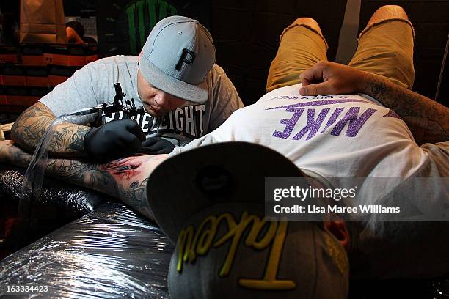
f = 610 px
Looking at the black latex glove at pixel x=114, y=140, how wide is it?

To fit around the black latex glove at pixel x=114, y=140, the fingers should spread 0.09m.

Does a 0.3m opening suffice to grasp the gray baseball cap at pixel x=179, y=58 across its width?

Yes.

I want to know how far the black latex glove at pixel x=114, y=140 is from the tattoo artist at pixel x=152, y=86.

The distance separating the black latex glove at pixel x=114, y=140 and the tattoo artist at pixel x=152, y=86 is roughly 0.21m.

